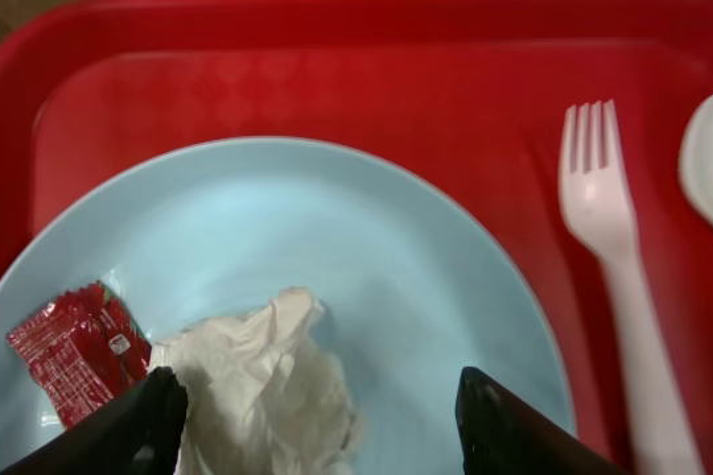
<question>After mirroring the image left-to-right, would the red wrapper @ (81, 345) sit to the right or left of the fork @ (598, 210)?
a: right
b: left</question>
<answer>a: right</answer>
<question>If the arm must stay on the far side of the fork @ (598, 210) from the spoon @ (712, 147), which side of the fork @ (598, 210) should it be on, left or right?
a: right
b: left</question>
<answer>b: left</answer>
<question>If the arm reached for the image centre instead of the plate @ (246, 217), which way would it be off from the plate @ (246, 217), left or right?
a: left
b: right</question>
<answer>b: right</answer>
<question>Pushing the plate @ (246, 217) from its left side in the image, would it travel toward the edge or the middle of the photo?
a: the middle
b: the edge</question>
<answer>a: the middle</answer>
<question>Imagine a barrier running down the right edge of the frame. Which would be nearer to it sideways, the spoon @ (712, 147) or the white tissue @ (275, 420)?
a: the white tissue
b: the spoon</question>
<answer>b: the spoon</answer>
